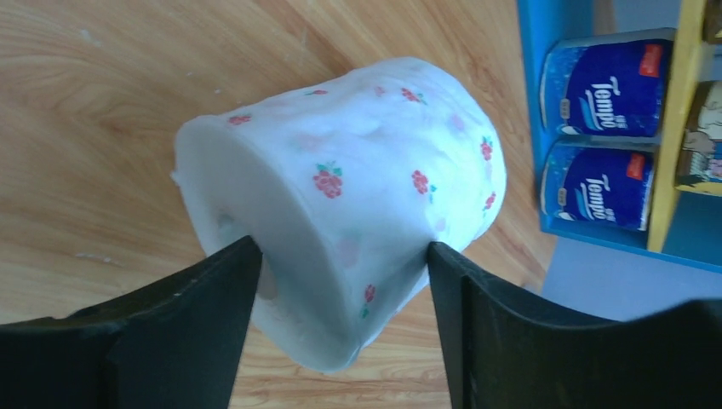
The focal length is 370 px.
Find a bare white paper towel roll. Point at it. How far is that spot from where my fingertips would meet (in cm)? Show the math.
Where the fingertips would meet: pixel (342, 246), depth ≈ 14.9 cm
Bare white paper towel roll: pixel (349, 169), depth ≈ 11.4 cm
Forward = object depth - fingertip depth = 11.4 - 14.9 = -3.5 cm
Right of the fingertips ≈ 0.3 cm
Down from the fingertips ≈ -2.8 cm
Total distance = √(forward² + right² + down²) = √((-3.5)² + 0.3² + (-2.8)²) = 4.5 cm
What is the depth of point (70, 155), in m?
0.14
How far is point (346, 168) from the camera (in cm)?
11.4
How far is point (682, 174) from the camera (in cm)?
38.1
